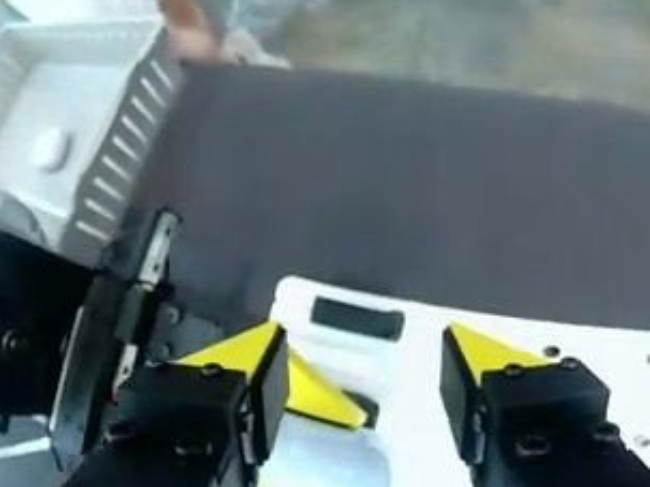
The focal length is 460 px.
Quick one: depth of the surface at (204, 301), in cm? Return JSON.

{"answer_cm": 36}

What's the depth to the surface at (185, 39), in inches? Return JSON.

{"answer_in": 37}

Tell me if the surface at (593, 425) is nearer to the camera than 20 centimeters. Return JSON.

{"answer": true}

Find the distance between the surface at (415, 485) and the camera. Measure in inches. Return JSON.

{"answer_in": 11}

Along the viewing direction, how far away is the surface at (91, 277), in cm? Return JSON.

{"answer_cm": 17}

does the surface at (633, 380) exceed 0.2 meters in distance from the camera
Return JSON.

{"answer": true}

